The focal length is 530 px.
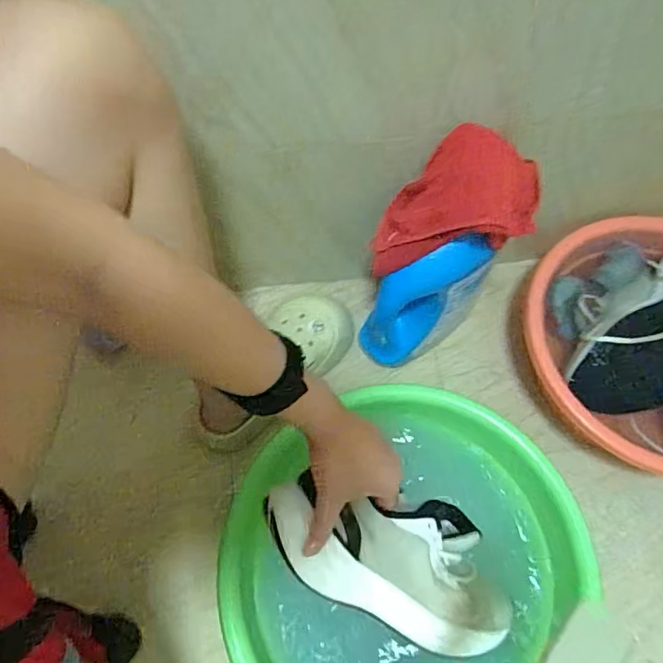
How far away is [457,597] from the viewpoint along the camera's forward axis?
50.2cm

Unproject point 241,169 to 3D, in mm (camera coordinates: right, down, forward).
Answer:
(-96, -173, 563)

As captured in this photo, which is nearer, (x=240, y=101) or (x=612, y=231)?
(x=240, y=101)

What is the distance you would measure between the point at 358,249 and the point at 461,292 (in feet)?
0.549

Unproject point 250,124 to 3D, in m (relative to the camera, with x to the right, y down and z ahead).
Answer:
(-0.079, -0.202, 0.512)

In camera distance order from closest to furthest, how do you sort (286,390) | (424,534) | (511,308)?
(286,390), (424,534), (511,308)

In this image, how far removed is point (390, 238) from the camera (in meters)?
0.571

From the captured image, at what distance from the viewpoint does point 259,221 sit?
0.644m

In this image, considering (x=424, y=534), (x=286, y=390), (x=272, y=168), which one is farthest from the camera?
(x=272, y=168)

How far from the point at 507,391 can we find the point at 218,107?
50.8 cm

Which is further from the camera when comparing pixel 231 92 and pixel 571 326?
pixel 571 326

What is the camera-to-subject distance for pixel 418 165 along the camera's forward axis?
584mm

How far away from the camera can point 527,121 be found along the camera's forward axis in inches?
21.96

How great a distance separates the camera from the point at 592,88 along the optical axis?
20.68 inches

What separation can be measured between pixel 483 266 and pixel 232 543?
411mm

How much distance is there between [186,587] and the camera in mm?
622

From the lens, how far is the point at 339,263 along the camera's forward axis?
0.744 meters

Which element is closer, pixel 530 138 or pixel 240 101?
pixel 240 101

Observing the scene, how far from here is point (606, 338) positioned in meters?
0.598

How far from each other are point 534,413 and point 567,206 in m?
0.281

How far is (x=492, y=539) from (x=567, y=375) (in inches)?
8.18

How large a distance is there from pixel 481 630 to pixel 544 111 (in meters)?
0.522

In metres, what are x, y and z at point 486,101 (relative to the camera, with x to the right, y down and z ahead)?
(0.154, -0.228, 0.520)
